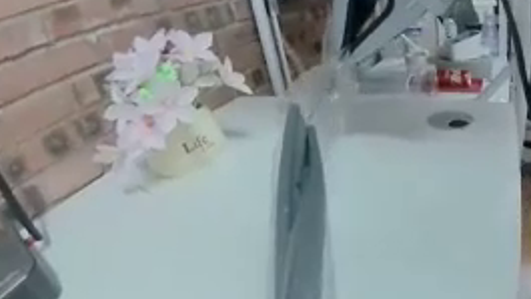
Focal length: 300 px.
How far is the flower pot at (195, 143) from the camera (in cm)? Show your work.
Physical span ~ 11.4 cm
Edge pixels: (162, 175), (216, 121)
Apparent span = sqrt((216 - 162)**2 + (175 - 121)**2) = 76 px
Distance = focal length * physical span / apparent span = 300 * 11.4 / 76 = 45.0 cm
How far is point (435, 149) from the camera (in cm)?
35.2
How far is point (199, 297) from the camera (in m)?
0.229
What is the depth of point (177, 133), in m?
0.408
